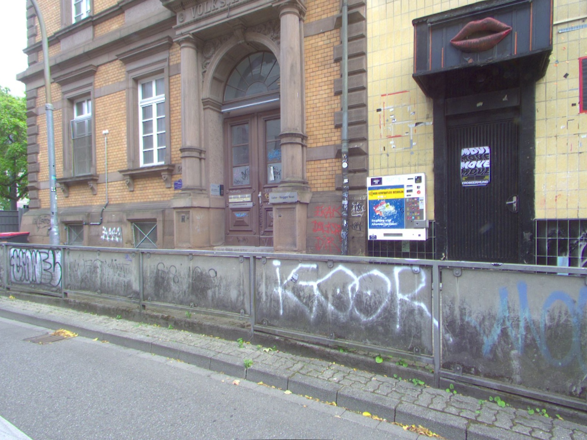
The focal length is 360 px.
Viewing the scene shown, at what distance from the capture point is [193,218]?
794 cm

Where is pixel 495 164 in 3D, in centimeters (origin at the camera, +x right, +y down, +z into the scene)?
(322, -84, 579)

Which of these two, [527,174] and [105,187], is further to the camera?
[105,187]

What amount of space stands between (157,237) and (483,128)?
7410 millimetres

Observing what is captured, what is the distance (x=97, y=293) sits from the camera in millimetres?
6147

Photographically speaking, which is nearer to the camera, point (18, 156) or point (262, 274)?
point (262, 274)

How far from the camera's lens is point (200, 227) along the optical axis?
8094mm

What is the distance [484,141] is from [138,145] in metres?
8.23

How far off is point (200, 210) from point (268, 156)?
1.93 meters

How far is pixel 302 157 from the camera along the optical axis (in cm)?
700

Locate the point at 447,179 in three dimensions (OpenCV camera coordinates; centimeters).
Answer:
(254, -64, 599)

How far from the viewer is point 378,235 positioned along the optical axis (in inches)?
237

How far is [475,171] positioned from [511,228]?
1.02 metres

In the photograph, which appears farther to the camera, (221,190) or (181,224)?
(221,190)

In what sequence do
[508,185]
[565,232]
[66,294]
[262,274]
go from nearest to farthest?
[262,274]
[565,232]
[508,185]
[66,294]

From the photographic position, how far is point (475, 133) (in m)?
5.93

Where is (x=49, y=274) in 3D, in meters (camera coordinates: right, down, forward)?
(-4.48, 0.96, 6.54)

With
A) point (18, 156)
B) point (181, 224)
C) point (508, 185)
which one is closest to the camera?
point (508, 185)

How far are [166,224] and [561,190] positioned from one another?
306 inches

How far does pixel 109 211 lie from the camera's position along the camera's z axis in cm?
984

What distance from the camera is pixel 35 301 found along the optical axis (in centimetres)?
668

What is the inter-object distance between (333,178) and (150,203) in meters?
5.04

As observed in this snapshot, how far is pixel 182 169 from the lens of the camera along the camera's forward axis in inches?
344
